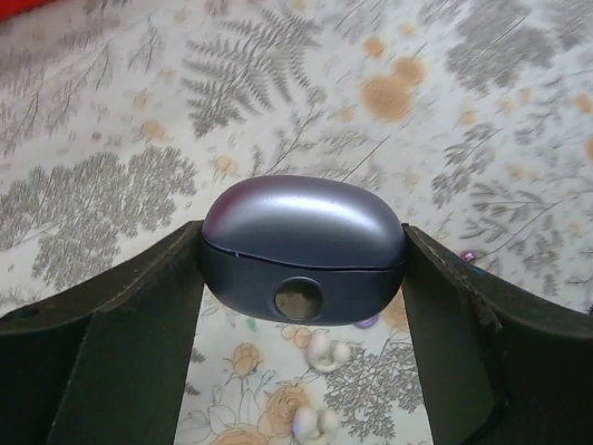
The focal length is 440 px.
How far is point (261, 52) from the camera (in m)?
0.371
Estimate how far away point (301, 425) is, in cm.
25.4
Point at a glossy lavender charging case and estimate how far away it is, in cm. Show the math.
Position in the image: (302, 250)
Edges: (203, 242), (405, 257)
Size in the image = sqrt((405 - 203)^2 + (257 - 242)^2) = 203 px
Real size ≈ 5.8 cm
Distance = focal length * real size / size in the image = 440 * 5.8 / 203 = 12.6 cm
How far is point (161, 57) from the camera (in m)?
0.349
